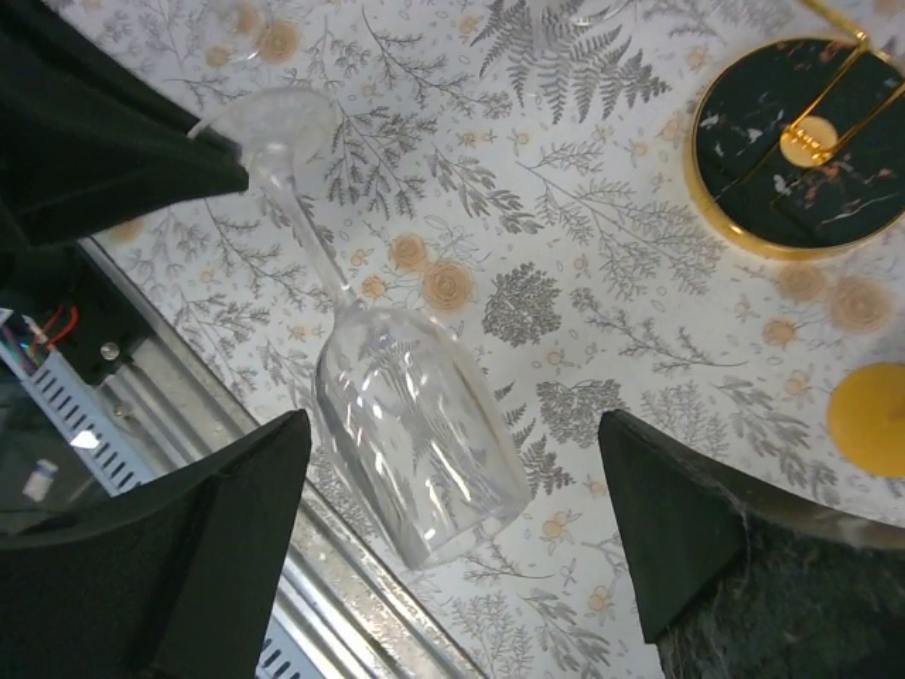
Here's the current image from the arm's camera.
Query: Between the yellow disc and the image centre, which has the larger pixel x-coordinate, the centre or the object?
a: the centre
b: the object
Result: b
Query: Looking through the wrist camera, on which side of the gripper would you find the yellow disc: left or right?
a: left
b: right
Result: b
